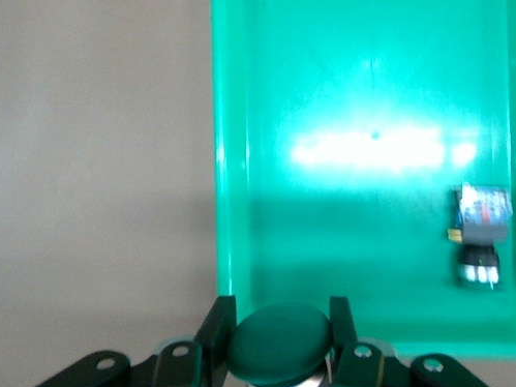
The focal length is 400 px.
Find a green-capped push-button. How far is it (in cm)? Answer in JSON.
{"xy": [279, 345], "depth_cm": 12.8}
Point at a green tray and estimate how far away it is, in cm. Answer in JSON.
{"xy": [383, 67], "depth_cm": 32.2}
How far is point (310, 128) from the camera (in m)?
0.328
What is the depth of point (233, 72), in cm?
32.1
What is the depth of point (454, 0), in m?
0.317
